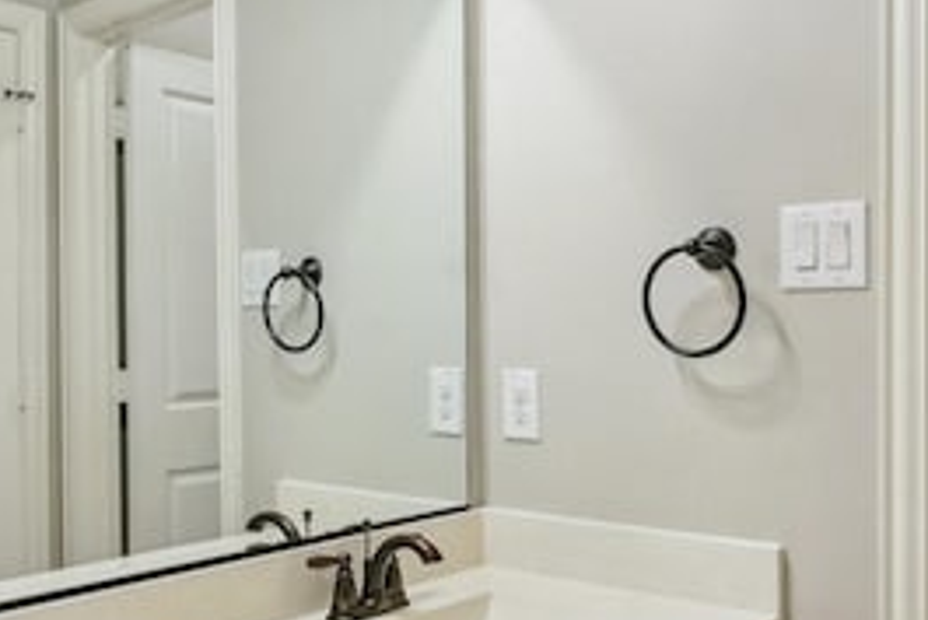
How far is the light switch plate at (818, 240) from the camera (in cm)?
141.2
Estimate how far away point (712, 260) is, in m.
1.493
